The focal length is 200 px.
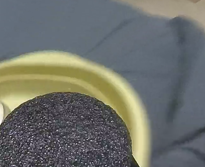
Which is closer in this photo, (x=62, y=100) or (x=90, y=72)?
(x=62, y=100)

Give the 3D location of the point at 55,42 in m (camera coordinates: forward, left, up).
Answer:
(0.405, 0.096, 0.088)

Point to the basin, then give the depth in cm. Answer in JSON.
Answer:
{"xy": [137, 107], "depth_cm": 17.8}

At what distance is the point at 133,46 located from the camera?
0.373 metres

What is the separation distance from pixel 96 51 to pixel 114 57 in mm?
39

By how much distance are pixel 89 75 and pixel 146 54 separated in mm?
168

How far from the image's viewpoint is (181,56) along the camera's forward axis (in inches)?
11.73

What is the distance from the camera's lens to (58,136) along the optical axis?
0.257 ft

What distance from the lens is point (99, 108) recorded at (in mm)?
91

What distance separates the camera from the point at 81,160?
2.91 inches

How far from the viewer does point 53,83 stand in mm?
225

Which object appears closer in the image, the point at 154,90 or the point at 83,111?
the point at 83,111

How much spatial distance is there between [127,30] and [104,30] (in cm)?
4.8

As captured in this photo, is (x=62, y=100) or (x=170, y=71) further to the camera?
(x=170, y=71)

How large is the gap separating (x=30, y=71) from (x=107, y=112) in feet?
0.541

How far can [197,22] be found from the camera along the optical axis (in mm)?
1336

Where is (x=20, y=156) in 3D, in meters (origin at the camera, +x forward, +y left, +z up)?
(0.071, 0.032, -0.030)

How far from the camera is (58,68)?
22.0 cm
